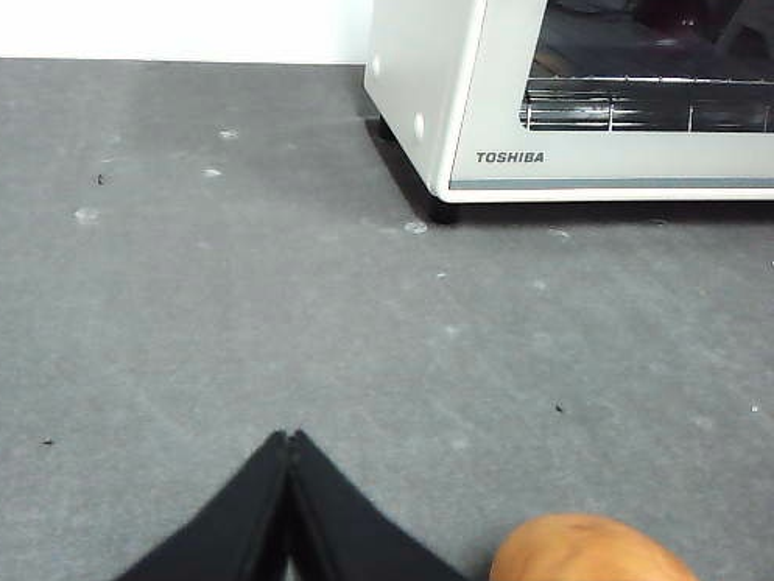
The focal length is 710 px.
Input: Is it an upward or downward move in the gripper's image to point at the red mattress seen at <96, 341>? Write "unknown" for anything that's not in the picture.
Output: unknown
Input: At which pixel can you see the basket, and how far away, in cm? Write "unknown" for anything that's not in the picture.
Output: unknown
